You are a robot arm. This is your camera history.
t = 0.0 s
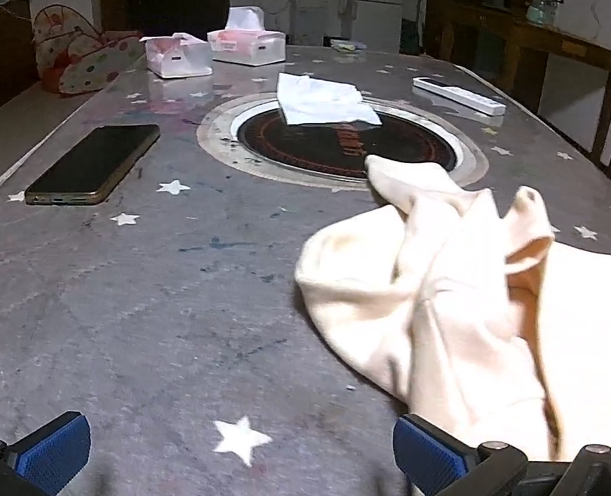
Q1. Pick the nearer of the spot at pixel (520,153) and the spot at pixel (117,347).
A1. The spot at pixel (117,347).

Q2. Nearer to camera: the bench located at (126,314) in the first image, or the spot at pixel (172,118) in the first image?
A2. The bench located at (126,314) in the first image.

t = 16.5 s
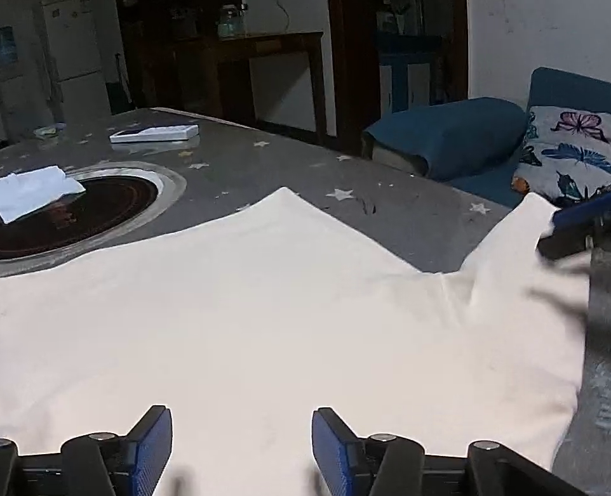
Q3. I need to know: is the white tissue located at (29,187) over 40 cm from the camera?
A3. Yes.

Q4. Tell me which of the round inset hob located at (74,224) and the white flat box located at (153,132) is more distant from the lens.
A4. The white flat box.

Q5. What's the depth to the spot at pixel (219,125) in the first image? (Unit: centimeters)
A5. 49.5 cm.

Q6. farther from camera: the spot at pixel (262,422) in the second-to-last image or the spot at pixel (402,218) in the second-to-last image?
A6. The spot at pixel (402,218) in the second-to-last image.

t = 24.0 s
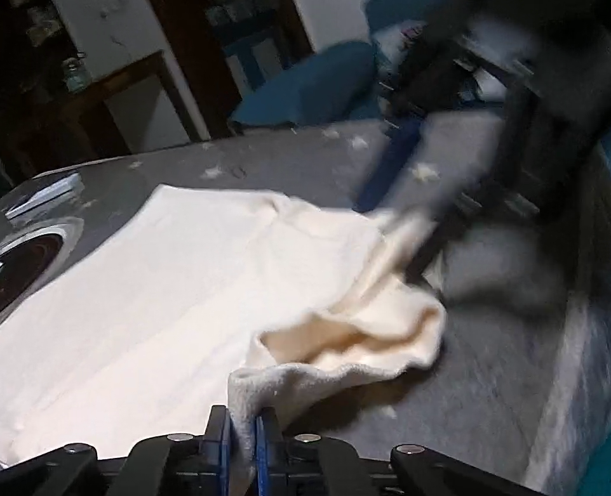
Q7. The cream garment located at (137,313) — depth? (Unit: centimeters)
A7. 28.6 cm.

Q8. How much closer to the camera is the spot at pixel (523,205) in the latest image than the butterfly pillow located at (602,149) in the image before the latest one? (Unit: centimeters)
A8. 107.8 cm.

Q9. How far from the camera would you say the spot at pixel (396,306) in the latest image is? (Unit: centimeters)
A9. 20.4 cm.

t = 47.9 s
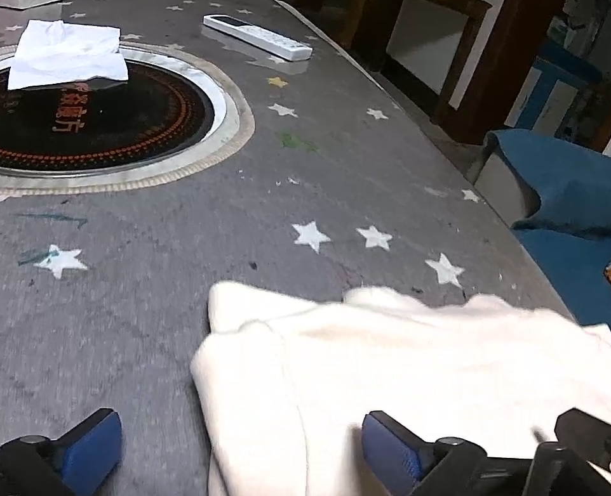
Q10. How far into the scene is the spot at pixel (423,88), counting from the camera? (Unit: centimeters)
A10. 257.9 cm.

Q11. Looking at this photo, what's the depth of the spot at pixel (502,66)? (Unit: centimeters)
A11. 210.4 cm.

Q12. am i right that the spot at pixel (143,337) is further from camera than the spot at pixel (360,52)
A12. No.

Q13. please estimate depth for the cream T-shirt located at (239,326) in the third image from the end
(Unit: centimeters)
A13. 26.3 cm.

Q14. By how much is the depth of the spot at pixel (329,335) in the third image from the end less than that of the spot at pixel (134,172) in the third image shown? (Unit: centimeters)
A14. 37.2 cm.

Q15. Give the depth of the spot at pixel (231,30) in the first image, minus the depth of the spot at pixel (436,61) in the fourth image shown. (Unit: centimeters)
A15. -168.3 cm.

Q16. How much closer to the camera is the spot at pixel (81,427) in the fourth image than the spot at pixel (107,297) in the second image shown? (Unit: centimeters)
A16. 17.5 cm.

